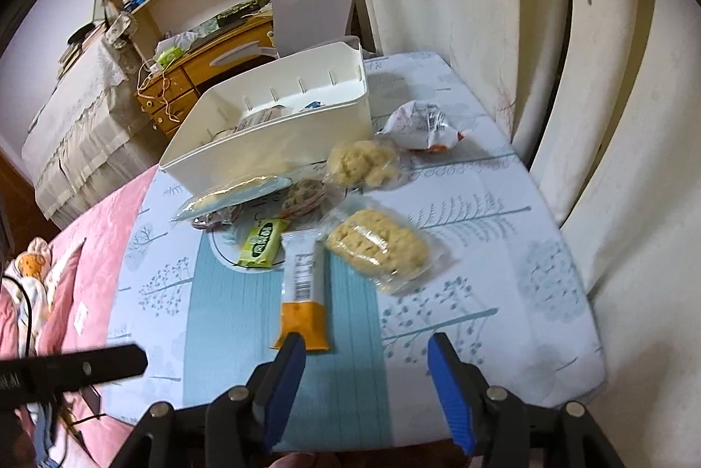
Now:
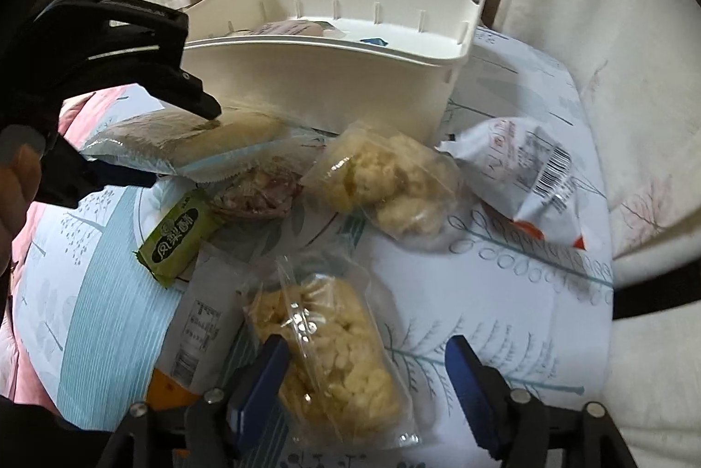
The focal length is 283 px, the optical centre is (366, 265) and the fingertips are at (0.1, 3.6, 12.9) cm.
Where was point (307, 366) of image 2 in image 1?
[370, 242]
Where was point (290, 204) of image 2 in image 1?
[324, 190]
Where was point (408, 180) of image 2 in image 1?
[371, 159]
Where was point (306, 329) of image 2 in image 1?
[362, 229]
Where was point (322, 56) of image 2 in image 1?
[291, 125]
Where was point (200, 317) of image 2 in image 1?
[301, 261]
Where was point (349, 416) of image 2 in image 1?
[400, 251]
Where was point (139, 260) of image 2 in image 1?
[241, 266]
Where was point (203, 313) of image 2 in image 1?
[302, 258]
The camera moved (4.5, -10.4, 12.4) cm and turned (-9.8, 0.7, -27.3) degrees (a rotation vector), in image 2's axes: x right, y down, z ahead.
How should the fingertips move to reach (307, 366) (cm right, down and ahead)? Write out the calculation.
In image 1: (370, 242)
Lens distortion: small
Corrected for the turn = (370, 242) rotated by (9.8, -0.7, 27.3) degrees = (389, 198)
Shift in y = 198 - 366 = -168 px
Pixels from centre = 198 - 265 = -67 px
Depth = (focal length · move down - pixels from centre · move ahead) / shift = (283 · (-10.4) - (-67) · 12.4) / (-168) = (-2943.2 - (-830.8)) / (-168) = -2112.4 / (-168) = 12.6 cm
Right of the camera ≈ -2.8 cm
Down from the camera ≈ 4.8 cm
From the fingertips = (right, down, depth) - fingertips = (-2.8, 4.8, 12.6) - (0.1, 3.6, 12.9) = (-2.9, 1.2, -0.3) cm
Would closing now pinch that exact spot? maybe
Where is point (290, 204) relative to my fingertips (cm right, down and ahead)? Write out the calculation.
In image 1: (324, 190)
Lens distortion: small
Corrected for the turn = (324, 190) rotated by (9.8, -0.7, 27.3) degrees = (371, 124)
Shift in x = 371 - 290 = 81 px
Pixels from centre = 371 - 366 = 5 px
Depth = (focal length · move right - pixels from centre · move ahead) / shift = (283 · 4.5 - 5 · 12.4) / 81 = (1273.5 - 62) / 81 = 1211.5 / 81 = 15.0 cm
Right of the camera ≈ -4.2 cm
Down from the camera ≈ -3.3 cm
From the fingertips = (right, down, depth) - fingertips = (-4.2, -3.3, 15.0) - (0.1, 3.6, 12.9) = (-4.3, -6.9, 2.1) cm
Would closing now pinch that exact spot? no
